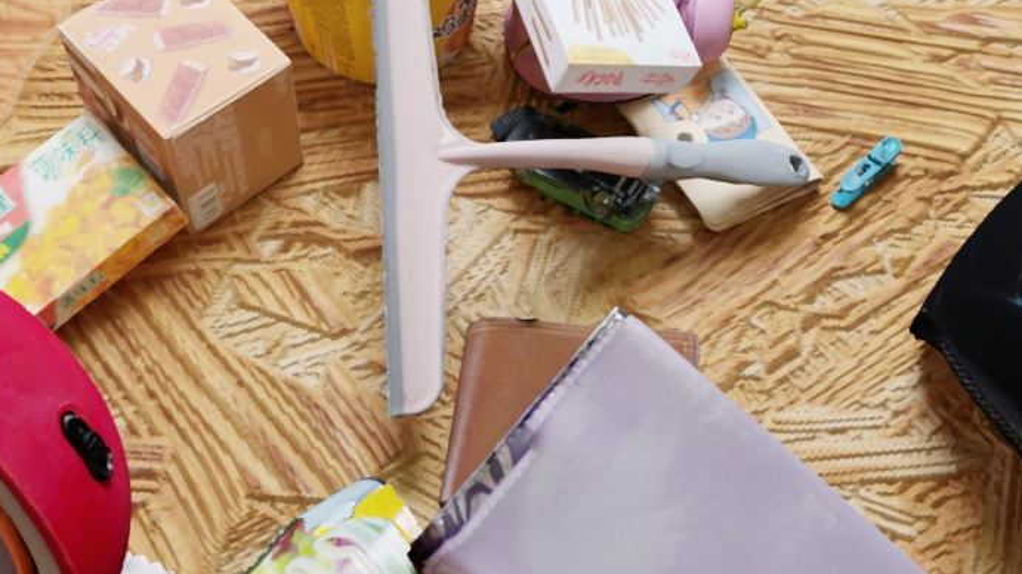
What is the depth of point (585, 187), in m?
0.737
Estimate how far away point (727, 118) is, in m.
0.778
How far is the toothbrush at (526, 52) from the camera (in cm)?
81.7
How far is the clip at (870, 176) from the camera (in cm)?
79.0
